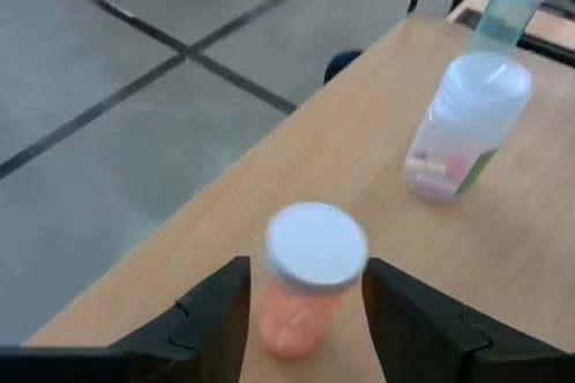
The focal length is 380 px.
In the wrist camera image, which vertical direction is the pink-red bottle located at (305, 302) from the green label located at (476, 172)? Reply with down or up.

down

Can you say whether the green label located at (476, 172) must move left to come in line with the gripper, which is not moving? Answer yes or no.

yes

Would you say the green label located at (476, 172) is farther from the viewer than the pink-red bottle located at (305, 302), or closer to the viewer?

farther

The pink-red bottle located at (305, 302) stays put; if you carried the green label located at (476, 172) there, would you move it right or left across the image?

left

